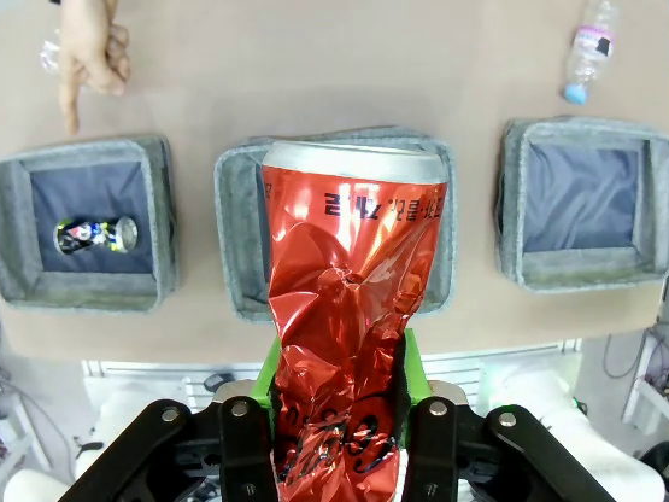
the spot at pixel (160, 247) camera depth	51.8cm
direct distance the spot at pixel (160, 247)–the spot at pixel (247, 50)	27.9cm
the spot at pixel (170, 420) depth (from camera)	10.2cm
the spot at pixel (294, 101) depth estimate	54.5cm
